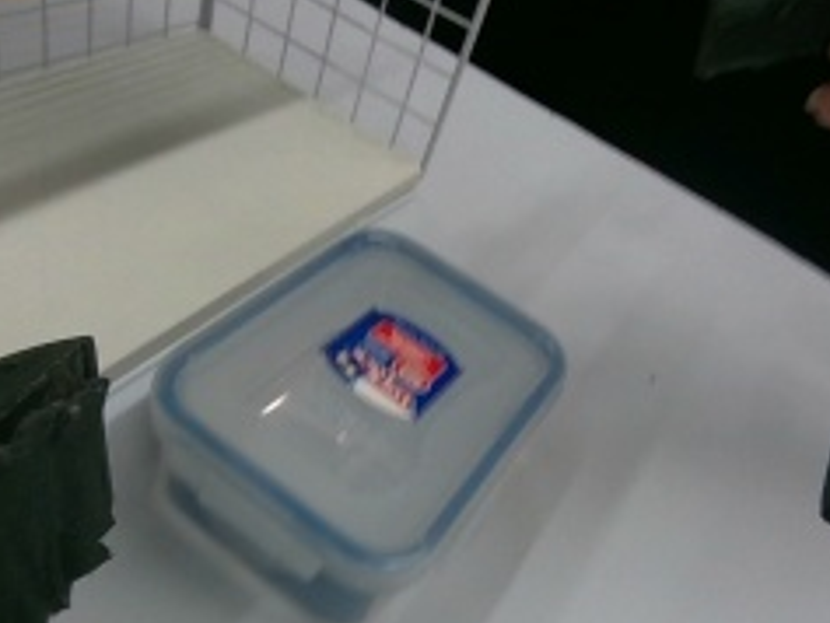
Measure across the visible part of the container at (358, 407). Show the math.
Actual size: about 9.0 cm
Edges: (225, 318), (468, 502)
Size in pixels = sqrt((468 - 225)^2 + (502 - 318)^2) = 305 px
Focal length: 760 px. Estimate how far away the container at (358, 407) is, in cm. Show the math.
Distance from the camera = focal length * actual size / size in pixels = 760 * 9.0 / 305 = 22.4 cm
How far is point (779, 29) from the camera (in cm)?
22.2
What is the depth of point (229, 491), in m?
0.20
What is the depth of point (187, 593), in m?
0.22
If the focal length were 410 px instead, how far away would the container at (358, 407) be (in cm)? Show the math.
Distance from the camera = focal length * actual size / size in pixels = 410 * 9.0 / 305 = 12.1 cm
